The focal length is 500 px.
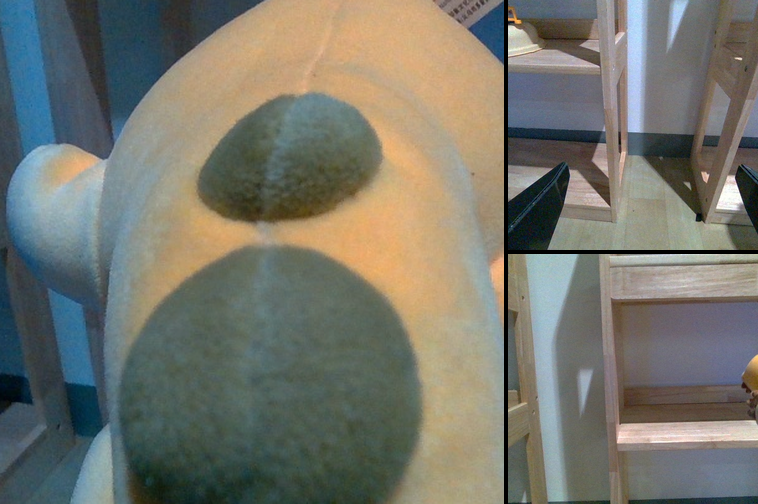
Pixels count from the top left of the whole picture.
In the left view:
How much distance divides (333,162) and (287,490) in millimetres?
40

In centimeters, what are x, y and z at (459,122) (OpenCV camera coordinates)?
(4.2, -2.6, 10.1)

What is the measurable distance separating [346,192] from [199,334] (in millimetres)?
27

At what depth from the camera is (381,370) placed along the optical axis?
63 millimetres

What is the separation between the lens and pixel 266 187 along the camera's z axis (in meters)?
0.07

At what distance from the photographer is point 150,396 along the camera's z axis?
0.213 ft

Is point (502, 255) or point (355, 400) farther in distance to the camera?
point (502, 255)

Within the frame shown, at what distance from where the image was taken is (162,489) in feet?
0.20

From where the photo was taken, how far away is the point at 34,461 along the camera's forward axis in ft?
2.47

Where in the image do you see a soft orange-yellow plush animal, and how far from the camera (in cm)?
(319, 331), 6.4 cm

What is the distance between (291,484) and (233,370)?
1.5 centimetres

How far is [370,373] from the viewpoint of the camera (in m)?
0.06

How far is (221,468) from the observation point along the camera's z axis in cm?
5.6

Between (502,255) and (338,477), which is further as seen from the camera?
(502,255)

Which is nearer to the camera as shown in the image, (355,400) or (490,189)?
(355,400)

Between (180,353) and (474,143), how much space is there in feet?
0.24

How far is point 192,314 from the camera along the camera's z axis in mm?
68

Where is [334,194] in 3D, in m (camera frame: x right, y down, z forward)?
(0.011, -0.008, 0.066)
